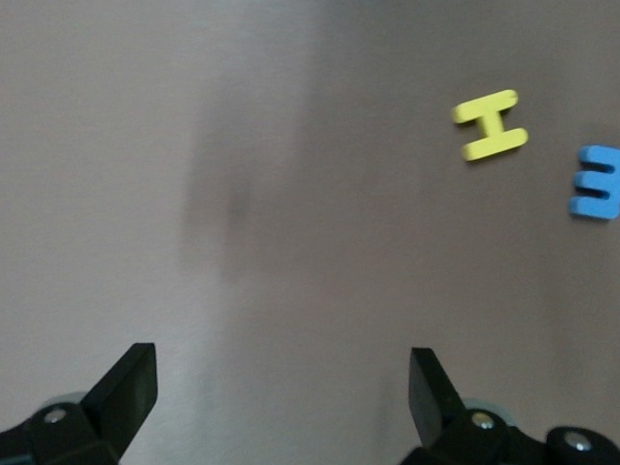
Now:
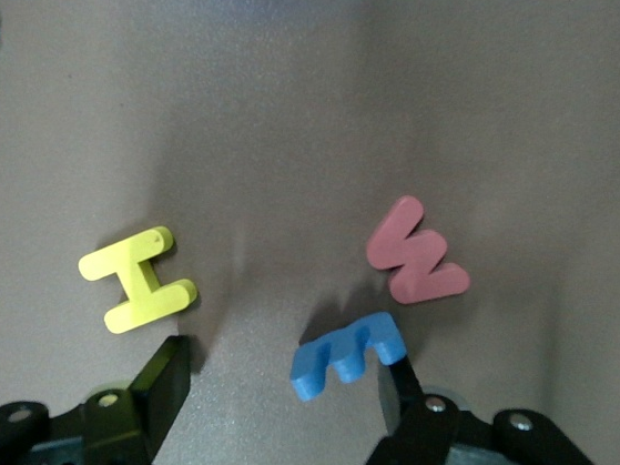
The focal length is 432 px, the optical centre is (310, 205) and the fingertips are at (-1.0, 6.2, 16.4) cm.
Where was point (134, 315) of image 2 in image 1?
[489, 147]
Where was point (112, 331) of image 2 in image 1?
[468, 158]
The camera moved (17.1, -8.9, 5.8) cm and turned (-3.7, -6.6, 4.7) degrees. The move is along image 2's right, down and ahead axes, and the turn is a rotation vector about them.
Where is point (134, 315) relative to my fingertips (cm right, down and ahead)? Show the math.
In image 1: (489, 147)
Lens distortion: small
Corrected for the turn = (489, 147) rotated by (3.7, 6.6, -4.7) degrees = (546, 96)
Disparity in x = 546 - 134 = 412 px
Pixels from centre = 546 - 310 = 236 px
Depth = (focal length * move right - pixels from centre * move ahead) / disparity = (432 * 17.1 - 236 * 5.8) / 412 = (7387.2 - 1368.8) / 412 = 6018.4 / 412 = 14.6 cm
Right of the camera = (x - centre x) * depth / focal length = (134 - 310) * 14.6 / 432 = -5.9 cm
Down from the camera = (y - centre y) * depth / focal length = (315 - 205) * 14.6 / 432 = 3.7 cm
Offset = (right, down, depth) - fingertips = (-5.9, 3.7, 14.6) - (-1.0, 6.2, 16.4) = (-4.9, -2.5, -1.8) cm
Between the fingers? no
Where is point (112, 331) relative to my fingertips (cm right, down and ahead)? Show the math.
In image 1: (468, 158)
Lens distortion: small
Corrected for the turn = (468, 158) rotated by (3.7, 6.6, -4.7) degrees = (523, 111)
Disparity in x = 523 - 112 = 411 px
Pixels from centre = 523 - 310 = 213 px
Depth = (focal length * move right - pixels from centre * move ahead) / disparity = (432 * 17.1 - 213 * 5.8) / 411 = (7387.2 - 1235.4) / 411 = 6151.8 / 411 = 15.0 cm
Right of the camera = (x - centre x) * depth / focal length = (112 - 310) * 15.0 / 432 = -6.9 cm
Down from the camera = (y - centre y) * depth / focal length = (331 - 205) * 15.0 / 432 = 4.4 cm
Offset = (right, down, depth) - fingertips = (-6.9, 4.4, 15.0) - (-1.0, 6.2, 16.4) = (-5.9, -1.8, -1.4) cm
Between the fingers? no
